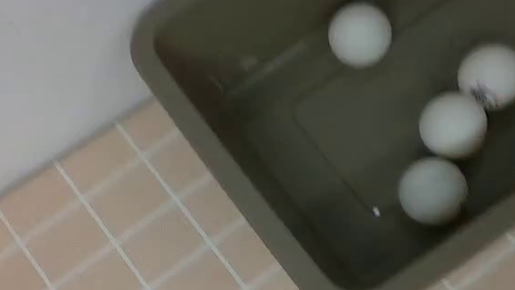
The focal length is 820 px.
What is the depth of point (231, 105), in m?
0.541
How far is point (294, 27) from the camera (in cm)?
54.0
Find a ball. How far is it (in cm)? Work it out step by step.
Location: (360, 25)
Endpoints: (360, 3), (360, 67)
Size in the image = 67 − 3 = 64 px
Actual size ≈ 4.0 cm
Distance = focal length × actual size ÷ size in the image = 820 × 4.0 ÷ 64 = 51.2 cm
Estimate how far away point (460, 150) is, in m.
0.487
